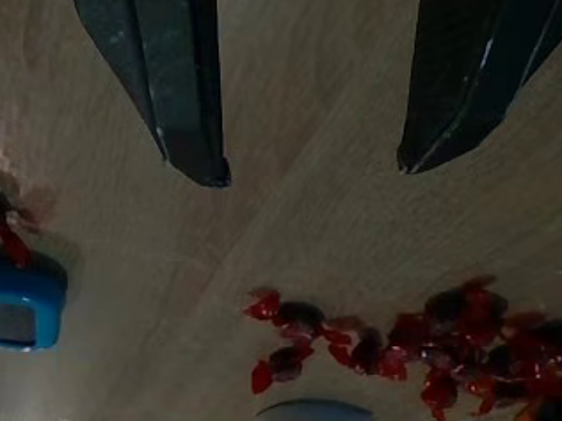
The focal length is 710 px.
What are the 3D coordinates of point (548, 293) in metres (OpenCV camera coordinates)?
(0.124, 0.039, 0.334)

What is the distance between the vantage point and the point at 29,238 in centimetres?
31.4

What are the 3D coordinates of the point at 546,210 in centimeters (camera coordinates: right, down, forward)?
(10.3, 0.0, 28.3)

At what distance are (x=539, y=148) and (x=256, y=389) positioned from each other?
0.723ft

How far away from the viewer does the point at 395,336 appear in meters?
0.362

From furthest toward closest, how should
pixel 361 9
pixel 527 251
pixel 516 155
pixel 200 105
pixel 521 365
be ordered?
1. pixel 521 365
2. pixel 527 251
3. pixel 516 155
4. pixel 361 9
5. pixel 200 105

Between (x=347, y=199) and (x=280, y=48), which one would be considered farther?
(x=347, y=199)

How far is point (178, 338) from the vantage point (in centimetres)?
38.8

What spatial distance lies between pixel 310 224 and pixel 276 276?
0.043 m

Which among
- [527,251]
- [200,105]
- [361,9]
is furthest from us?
[527,251]

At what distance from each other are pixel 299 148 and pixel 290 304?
0.115 m

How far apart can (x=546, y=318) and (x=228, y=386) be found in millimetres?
193

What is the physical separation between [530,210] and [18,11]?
19.7 centimetres

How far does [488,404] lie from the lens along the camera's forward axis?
42.7 centimetres

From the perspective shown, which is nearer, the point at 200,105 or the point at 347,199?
the point at 200,105

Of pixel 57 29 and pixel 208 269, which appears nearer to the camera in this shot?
pixel 57 29

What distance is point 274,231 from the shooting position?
0.991 ft

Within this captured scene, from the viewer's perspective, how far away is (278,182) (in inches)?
10.82

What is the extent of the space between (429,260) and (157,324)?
0.148m

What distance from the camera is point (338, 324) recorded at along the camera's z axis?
0.365m

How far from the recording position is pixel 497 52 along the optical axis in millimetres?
79

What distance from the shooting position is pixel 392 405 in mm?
453

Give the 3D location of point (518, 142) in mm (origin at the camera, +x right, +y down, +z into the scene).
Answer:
(82, -23, 253)
